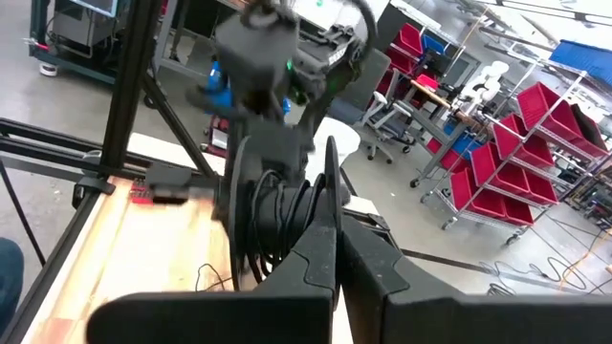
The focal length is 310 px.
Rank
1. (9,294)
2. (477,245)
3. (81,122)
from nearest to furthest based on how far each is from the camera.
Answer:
1. (9,294)
2. (81,122)
3. (477,245)

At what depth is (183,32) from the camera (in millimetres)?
3069

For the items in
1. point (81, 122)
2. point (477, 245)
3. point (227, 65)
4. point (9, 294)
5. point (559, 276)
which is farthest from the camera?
point (559, 276)

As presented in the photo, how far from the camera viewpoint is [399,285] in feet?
0.198

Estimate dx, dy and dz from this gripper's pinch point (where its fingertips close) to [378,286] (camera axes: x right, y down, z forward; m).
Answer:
(0.004, 0.004, -0.046)

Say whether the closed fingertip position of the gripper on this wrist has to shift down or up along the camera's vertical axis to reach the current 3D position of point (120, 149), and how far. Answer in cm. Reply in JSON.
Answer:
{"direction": "up", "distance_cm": 6.6}

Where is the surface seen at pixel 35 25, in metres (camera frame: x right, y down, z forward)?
(-1.701, -0.931, 1.923)

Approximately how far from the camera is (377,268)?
0.221 feet

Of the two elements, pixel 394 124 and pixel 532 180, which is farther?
pixel 394 124

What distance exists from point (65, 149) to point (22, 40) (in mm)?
2483

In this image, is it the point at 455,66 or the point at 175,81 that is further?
the point at 455,66

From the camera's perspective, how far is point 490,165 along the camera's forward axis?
2925 mm

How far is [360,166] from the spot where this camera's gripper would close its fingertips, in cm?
338.1

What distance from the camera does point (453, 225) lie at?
10.825 ft

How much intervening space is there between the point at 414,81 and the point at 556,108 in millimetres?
1590

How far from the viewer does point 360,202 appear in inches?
40.16

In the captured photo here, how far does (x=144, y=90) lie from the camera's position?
547mm

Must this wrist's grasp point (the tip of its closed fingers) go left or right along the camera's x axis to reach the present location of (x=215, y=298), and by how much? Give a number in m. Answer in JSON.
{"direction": "left", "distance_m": 0.021}

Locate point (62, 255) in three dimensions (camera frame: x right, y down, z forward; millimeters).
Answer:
(-364, 122, 455)

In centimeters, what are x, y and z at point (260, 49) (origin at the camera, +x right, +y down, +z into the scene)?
(-3.6, -9.6, 23.8)

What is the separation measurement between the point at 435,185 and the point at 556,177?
3.777 feet

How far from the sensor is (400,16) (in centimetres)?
435.7

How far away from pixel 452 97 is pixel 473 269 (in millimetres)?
2017

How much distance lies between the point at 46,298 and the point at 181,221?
24.1 cm

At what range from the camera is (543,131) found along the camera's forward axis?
2674mm

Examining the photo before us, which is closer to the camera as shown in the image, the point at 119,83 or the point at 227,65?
the point at 227,65

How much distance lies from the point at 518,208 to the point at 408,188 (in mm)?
1152
